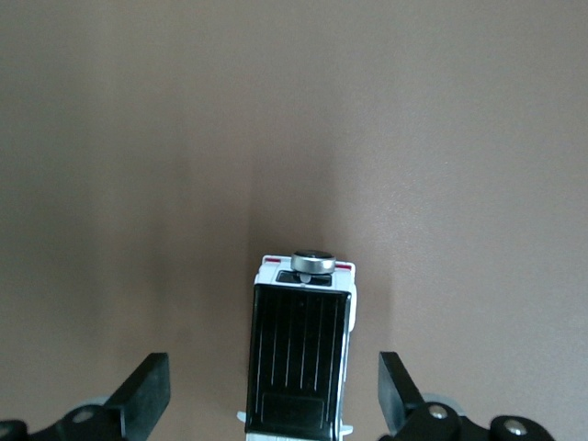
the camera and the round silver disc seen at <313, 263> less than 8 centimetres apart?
no
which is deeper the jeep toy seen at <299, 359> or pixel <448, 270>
pixel <448, 270>
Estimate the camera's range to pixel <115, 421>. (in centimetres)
10.9 centimetres
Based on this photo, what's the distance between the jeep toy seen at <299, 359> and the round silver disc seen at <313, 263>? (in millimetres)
41 millimetres
